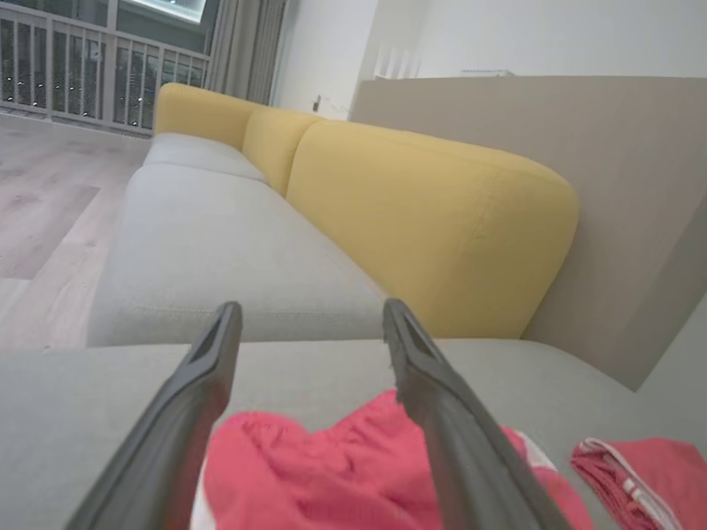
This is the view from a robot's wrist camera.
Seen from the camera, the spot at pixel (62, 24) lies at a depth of 278.0 centimeters.
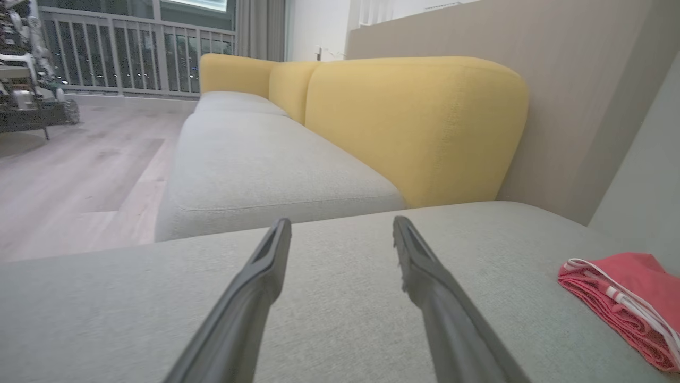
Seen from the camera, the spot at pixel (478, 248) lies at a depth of 36.3 centimeters.
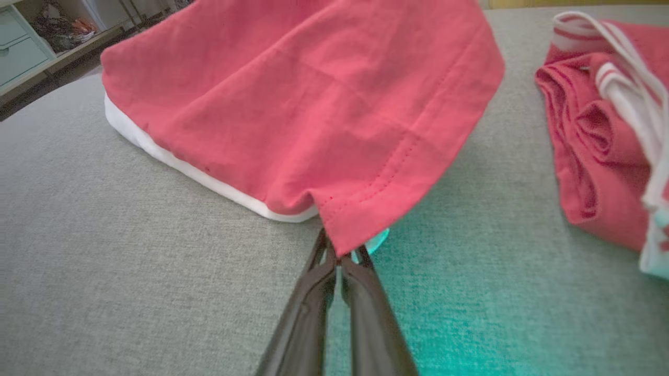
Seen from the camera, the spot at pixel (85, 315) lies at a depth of 11.8 centimeters.
